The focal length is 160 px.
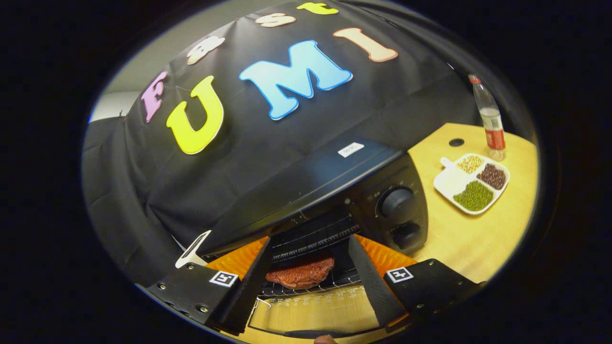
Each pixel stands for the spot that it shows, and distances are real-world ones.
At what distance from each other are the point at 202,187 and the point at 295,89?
22.12 inches

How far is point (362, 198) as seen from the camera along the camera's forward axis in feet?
0.393

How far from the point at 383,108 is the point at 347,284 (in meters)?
0.540

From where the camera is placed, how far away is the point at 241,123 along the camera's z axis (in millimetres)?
465

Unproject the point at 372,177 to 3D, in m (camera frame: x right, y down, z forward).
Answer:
(0.052, 0.002, 0.115)

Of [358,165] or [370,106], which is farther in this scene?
[370,106]

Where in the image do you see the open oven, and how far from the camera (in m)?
(334, 191), 0.122 m

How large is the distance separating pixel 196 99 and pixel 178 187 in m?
0.454

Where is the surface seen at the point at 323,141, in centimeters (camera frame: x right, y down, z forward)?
(5.0, -12.2, 47.3)

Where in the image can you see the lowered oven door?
(306, 310)

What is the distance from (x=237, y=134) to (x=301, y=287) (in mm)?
521

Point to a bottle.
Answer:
[489,117]

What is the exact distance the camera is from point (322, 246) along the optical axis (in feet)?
0.839

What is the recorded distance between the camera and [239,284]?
61mm

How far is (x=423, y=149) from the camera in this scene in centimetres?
38.0

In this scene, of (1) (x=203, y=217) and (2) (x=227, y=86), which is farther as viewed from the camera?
(1) (x=203, y=217)

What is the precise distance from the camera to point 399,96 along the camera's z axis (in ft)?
1.319

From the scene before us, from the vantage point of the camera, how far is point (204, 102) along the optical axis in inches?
17.14

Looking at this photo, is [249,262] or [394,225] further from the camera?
[394,225]

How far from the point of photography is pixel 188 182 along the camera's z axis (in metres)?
0.529

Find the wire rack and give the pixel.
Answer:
[345, 282]
